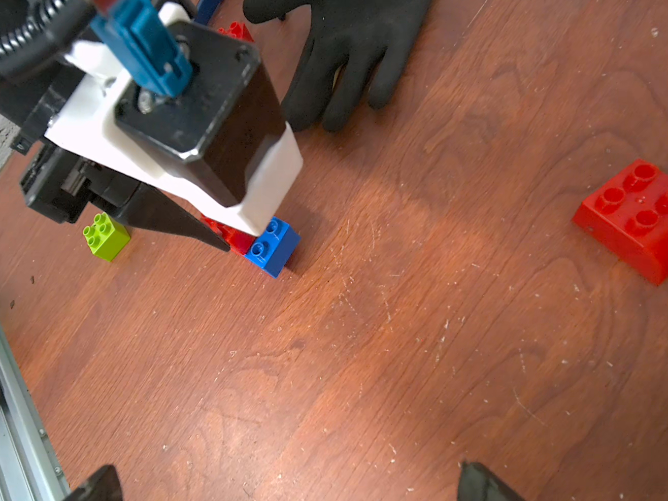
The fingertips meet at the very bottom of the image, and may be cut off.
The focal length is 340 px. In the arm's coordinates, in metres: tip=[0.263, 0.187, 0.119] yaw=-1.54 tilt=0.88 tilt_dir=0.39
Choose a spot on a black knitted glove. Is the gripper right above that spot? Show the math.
Black knitted glove: pixel (349, 54)
Going straight down, the gripper lands at: (372, 453)
Offset right in the image ≈ 0.005 m (as if seen from straight overhead; perspective puts the point's pixel left of the landing spot)
Offset up in the image ≈ 0.263 m
Image right, in the arm's axes = (cos(yaw), sin(yaw)) = (cos(-1.54), sin(-1.54)) = (0.031, -1.000)
Image up, in the arm's axes = (-sin(yaw), cos(yaw)) = (1.000, 0.031)
Move = offset right × image right + offset up × image up = 0.005 × (0.031, -1.000) + 0.263 × (1.000, 0.031) = (0.263, 0.003) m
Target = tip + move = (0.263, 0.187) + (0.263, 0.003) = (0.526, 0.190) m
Length of the move = √(0.263² + 0.003²) = 0.263 m
Lined up (within 0.02 m)? 0.263 ≥ 0.02, so no
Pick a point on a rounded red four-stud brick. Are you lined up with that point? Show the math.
Rounded red four-stud brick: pixel (650, 220)
Going straight down, the gripper lands at: (372, 453)
Offset right in the image ≈ 0.138 m
Offset up in the image ≈ 0.098 m
Image right, in the arm's axes = (cos(yaw), sin(yaw)) = (cos(-1.54), sin(-1.54)) = (0.031, -1.000)
Image up, in the arm's axes = (-sin(yaw), cos(yaw)) = (1.000, 0.031)
Move = offset right × image right + offset up × image up = 0.138 × (0.031, -1.000) + 0.098 × (1.000, 0.031) = (0.102, -0.135) m
Target = tip + move = (0.263, 0.187) + (0.102, -0.135) = (0.365, 0.052) m
Length of the move = √(0.102² + (-0.135)²) = 0.169 m
Lined up (within 0.02 m)? 0.169 ≥ 0.02, so no
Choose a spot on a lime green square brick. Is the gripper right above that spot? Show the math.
Lime green square brick: pixel (105, 235)
Going straight down, the gripper lands at: (372, 453)
Offset right in the image ≈ -0.235 m
Offset up in the image ≈ 0.167 m
Image right, in the arm's axes = (cos(yaw), sin(yaw)) = (cos(-1.54), sin(-1.54)) = (0.031, -1.000)
Image up, in the arm's axes = (-sin(yaw), cos(yaw)) = (1.000, 0.031)
Move = offset right × image right + offset up × image up = -0.235 × (0.031, -1.000) + 0.167 × (1.000, 0.031) = (0.160, 0.240) m
Target = tip + move = (0.263, 0.187) + (0.160, 0.240) = (0.423, 0.427) m
Length of the move = √(0.160² + 0.240²) = 0.288 m
Lined up (within 0.02 m)? 0.288 ≥ 0.02, so no
